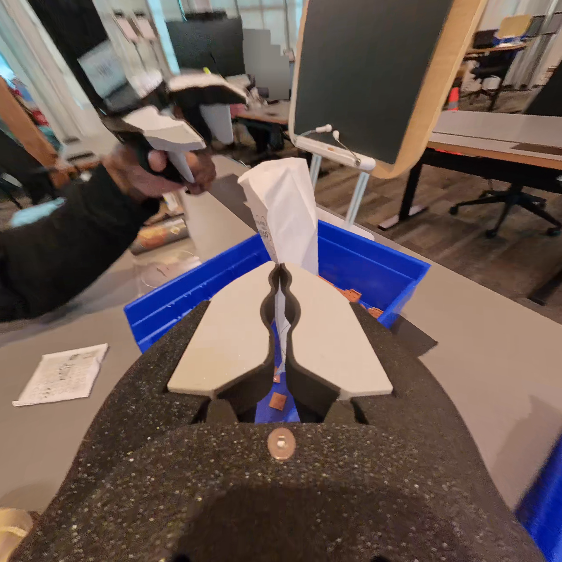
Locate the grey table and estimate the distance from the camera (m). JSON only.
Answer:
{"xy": [486, 349], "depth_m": 0.291}

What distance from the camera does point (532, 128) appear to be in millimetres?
1268

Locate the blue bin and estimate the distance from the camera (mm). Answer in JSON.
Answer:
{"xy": [365, 264], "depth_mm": 330}

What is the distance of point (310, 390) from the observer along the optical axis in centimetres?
7.0

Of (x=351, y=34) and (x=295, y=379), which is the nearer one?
(x=295, y=379)

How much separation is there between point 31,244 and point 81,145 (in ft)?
8.338

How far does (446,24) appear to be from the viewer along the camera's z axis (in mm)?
242

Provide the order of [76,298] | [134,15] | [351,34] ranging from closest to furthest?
[351,34] → [76,298] → [134,15]

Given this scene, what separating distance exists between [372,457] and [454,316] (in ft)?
1.182

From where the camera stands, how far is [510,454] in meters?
0.217

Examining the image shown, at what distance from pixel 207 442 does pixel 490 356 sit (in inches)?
14.18

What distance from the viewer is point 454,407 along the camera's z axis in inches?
2.39

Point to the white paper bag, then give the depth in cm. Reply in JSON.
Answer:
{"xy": [286, 207], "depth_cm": 13.4}

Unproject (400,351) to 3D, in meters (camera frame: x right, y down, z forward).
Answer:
(0.038, 0.023, 0.075)

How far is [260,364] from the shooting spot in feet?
0.231

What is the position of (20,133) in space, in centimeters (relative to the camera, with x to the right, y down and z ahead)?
(-242.7, -137.1, 219.8)

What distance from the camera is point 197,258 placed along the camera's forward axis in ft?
1.620

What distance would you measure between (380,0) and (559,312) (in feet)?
5.638

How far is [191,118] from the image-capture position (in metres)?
0.256

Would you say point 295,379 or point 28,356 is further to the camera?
point 28,356
